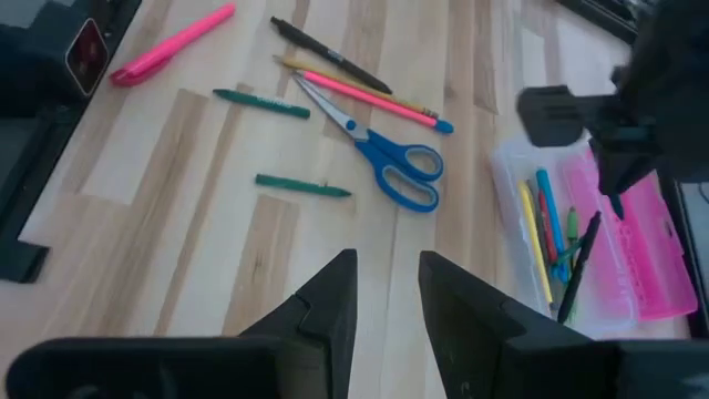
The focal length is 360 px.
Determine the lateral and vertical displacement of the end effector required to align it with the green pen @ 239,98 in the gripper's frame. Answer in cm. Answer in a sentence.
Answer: To center the green pen @ 239,98 on the tool axis, the gripper moves 11.4 cm to the left and 3.0 cm up.
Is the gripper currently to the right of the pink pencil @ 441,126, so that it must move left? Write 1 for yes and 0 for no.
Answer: 0
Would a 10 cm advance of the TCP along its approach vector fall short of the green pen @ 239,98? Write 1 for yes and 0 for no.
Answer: 1
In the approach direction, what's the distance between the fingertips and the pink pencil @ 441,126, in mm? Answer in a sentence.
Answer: Along the gripper's pointing direction, the pink pencil @ 441,126 lies ahead of the fingertips by 315 mm.
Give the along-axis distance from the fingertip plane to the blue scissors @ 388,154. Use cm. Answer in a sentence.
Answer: Only counting the approach direction, the blue scissors @ 388,154 is forward of the fingertip plane by 26.3 cm.
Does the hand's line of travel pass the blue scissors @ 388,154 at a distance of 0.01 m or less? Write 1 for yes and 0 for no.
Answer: 0
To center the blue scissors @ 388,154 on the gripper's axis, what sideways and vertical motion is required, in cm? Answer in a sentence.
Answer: The in-plane displacement from the gripper axis to the blue scissors @ 388,154 amounts to 2.3 cm to the right and 2.8 cm down.
